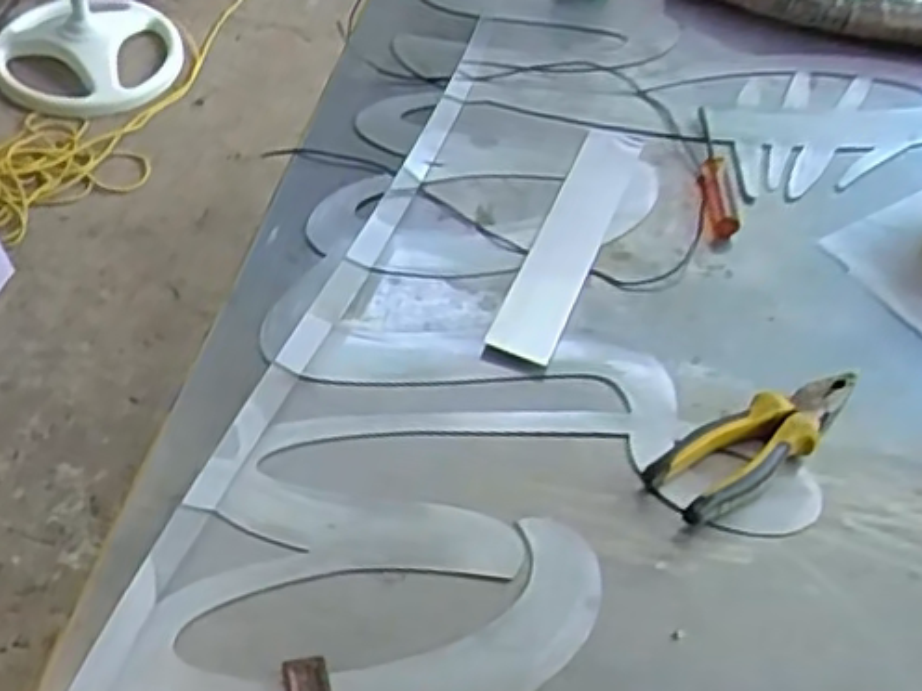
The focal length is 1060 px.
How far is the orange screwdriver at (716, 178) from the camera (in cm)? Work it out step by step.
Edges: (700, 107), (727, 245)
Actual size across the view ≈ 13.1 cm
Size in the image = √((727 − 700)² + (245 − 107)²) = 141 px
Depth = focal length × actual size ÷ size in the image = 1060 × 13.1 ÷ 141 = 98.5 cm
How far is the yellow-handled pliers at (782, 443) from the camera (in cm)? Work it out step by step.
Edges: (650, 492), (856, 373)
Actual size across the view ≈ 16.8 cm
Size in the image = √((856 − 650)² + (492 − 373)²) = 238 px
Depth = focal length × actual size ÷ size in the image = 1060 × 16.8 ÷ 238 = 74.8 cm
